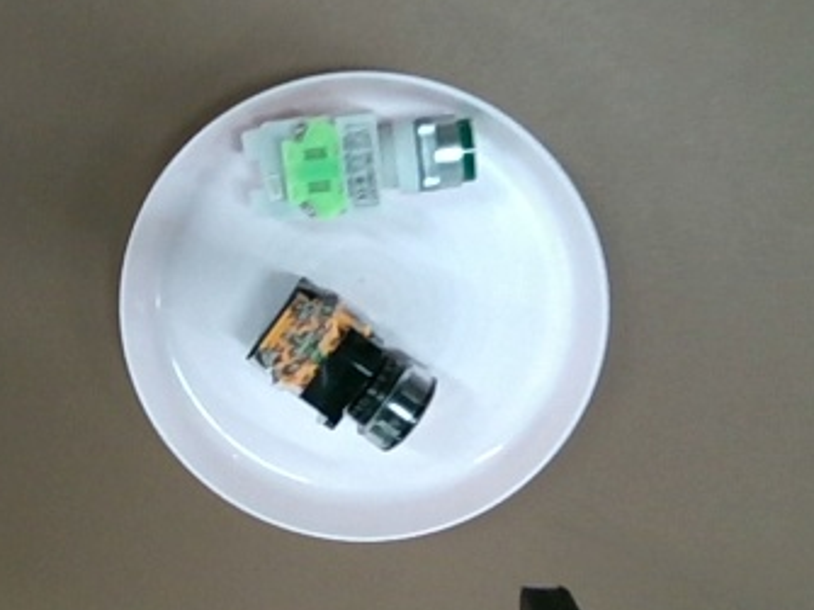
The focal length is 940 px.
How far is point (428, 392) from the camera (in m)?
0.356
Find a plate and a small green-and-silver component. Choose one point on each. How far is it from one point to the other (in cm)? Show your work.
Plate: at (479, 278), depth ≈ 36.4 cm
Small green-and-silver component: at (329, 164), depth ≈ 33.4 cm
Difference across the image ≈ 7.2 cm
Depth difference = 36.4 - 33.4 = 3.0 cm
Distance = √(difference across the image² + depth difference²) = √(7.2² + 3.0²) = 7.8 cm
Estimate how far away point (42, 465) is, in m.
0.398
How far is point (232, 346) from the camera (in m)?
0.378
